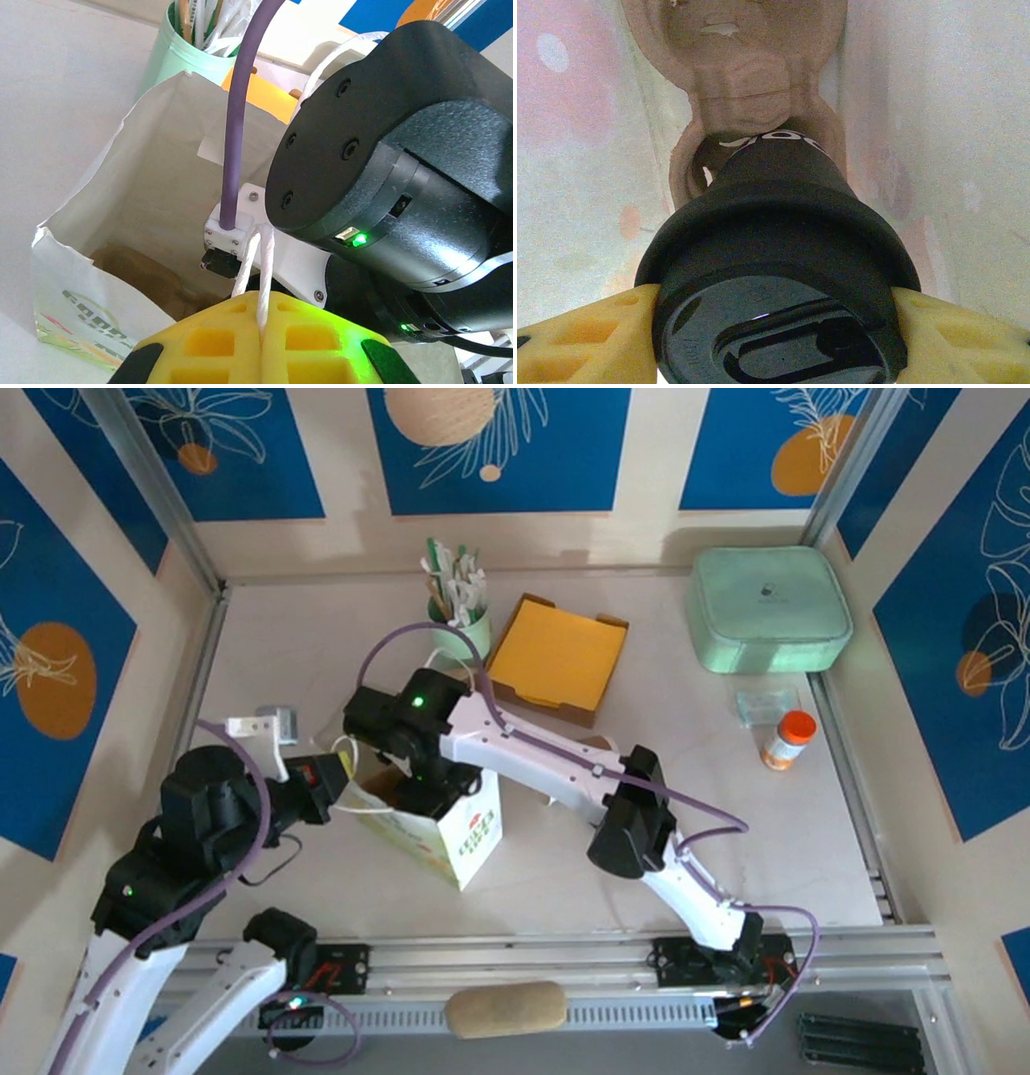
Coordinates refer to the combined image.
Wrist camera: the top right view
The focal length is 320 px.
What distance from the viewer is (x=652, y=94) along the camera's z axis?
18.6 cm

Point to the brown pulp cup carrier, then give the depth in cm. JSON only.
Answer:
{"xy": [749, 73], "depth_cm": 14.2}

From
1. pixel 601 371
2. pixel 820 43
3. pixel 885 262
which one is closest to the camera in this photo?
pixel 601 371

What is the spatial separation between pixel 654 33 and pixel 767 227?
109 mm

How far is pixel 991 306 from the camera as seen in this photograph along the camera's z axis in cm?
19.7

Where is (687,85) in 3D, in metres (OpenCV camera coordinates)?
(-0.038, -0.048, 0.141)

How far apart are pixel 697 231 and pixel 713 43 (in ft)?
0.353

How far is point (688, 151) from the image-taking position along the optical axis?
146 millimetres

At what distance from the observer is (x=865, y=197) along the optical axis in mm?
223

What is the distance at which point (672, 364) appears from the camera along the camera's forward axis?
0.079 metres

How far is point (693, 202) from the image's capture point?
8.1cm

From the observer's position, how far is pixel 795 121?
17.0cm

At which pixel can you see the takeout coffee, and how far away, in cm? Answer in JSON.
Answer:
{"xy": [777, 265], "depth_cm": 6.6}

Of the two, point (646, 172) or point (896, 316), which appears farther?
point (646, 172)

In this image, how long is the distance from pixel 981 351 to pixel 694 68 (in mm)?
139

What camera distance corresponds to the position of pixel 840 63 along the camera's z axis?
18.3 centimetres

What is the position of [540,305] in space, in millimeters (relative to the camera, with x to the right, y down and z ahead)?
(-201, 99, 270)

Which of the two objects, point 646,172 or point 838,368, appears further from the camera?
point 646,172

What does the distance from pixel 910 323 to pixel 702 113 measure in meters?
0.118
